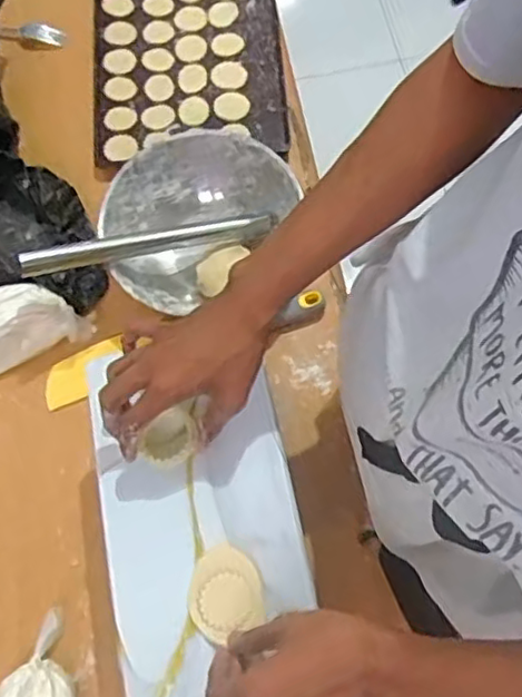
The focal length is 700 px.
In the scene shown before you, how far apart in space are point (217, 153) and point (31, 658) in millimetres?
555

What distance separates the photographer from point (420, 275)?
0.45 meters

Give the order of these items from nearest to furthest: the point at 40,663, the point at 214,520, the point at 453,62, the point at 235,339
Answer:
the point at 453,62 → the point at 235,339 → the point at 214,520 → the point at 40,663

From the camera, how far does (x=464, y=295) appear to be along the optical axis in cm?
39.2

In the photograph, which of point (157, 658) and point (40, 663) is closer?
point (157, 658)

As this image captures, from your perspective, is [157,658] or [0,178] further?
[0,178]

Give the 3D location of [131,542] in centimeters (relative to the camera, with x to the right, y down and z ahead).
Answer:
(-10.4, 15.7, 60.6)

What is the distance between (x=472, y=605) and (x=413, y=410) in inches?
7.66

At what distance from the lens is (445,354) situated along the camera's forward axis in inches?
16.16

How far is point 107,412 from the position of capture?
0.58 meters

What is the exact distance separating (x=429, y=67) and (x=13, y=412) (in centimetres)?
56.9

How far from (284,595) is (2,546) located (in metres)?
0.34

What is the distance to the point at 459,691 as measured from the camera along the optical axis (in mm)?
436

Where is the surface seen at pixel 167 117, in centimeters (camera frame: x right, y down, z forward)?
(-11.6, -29.5, 88.0)

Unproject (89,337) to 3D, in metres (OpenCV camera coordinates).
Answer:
(-0.184, -0.015, 0.789)

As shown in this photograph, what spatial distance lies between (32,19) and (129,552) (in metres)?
0.69

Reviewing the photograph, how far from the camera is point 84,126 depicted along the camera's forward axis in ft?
3.27

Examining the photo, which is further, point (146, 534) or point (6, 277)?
point (6, 277)

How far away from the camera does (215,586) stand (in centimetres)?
59.4

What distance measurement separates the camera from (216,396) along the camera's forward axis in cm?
56.2

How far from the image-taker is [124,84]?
2.922 ft

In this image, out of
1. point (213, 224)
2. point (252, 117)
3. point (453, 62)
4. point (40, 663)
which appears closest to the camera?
point (453, 62)

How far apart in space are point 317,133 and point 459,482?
1.62 m
